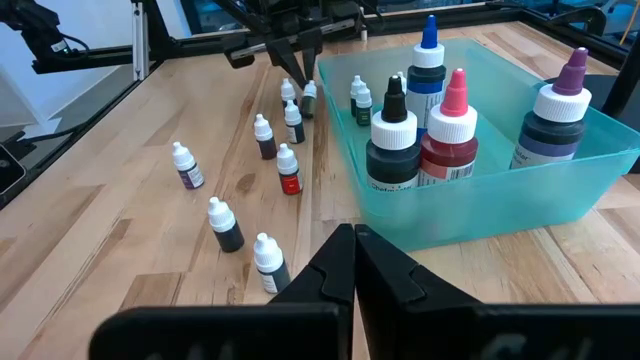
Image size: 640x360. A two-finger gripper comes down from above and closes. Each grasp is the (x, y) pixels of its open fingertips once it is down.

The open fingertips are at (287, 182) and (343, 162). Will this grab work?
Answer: No

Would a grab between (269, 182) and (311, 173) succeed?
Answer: Yes

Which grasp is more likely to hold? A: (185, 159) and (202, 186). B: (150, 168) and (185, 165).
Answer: A

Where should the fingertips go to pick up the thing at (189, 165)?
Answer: [[173, 174], [207, 173]]

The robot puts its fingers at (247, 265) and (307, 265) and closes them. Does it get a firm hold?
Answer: Yes

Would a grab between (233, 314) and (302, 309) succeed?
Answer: No

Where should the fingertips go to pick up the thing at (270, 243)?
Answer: [[246, 285], [302, 263]]

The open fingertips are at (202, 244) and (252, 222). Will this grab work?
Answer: Yes

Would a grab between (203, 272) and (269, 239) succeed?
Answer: No

